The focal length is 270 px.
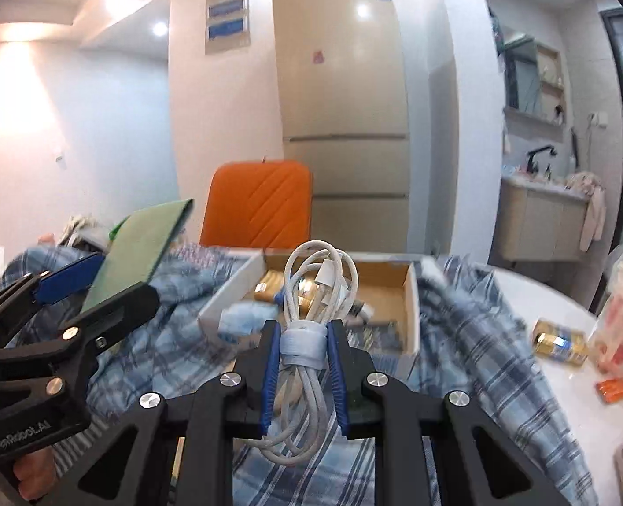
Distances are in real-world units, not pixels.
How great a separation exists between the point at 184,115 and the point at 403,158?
1.45 meters

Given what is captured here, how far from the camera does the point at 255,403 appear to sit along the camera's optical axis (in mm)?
69

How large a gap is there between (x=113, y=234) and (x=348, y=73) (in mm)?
986

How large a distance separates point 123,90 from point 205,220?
2857 millimetres

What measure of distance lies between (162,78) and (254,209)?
3396 mm

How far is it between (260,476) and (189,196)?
1915mm

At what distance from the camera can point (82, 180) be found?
6.154ft

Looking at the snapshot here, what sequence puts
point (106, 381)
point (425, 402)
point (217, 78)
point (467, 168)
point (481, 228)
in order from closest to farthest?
1. point (425, 402)
2. point (106, 381)
3. point (467, 168)
4. point (481, 228)
5. point (217, 78)

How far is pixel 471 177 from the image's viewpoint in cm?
105.1

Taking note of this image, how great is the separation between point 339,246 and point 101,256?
109.4cm

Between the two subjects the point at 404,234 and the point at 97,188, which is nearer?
the point at 404,234

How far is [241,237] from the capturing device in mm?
679

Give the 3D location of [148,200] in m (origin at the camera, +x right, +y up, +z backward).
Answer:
(-1.973, 0.645, -2.808)

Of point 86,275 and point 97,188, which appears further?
point 97,188

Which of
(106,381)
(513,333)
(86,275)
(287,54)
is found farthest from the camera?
(287,54)

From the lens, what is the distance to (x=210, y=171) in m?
1.67

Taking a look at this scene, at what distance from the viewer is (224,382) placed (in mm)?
73

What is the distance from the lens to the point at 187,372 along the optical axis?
255 mm

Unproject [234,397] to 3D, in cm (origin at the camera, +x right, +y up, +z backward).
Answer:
(-2.3, -4.3, -7.0)

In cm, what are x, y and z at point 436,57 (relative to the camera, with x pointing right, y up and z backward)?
(67.5, 104.3, -104.7)

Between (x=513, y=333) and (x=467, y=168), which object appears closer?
(x=513, y=333)

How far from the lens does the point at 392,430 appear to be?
55mm

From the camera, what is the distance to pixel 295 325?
11.4cm
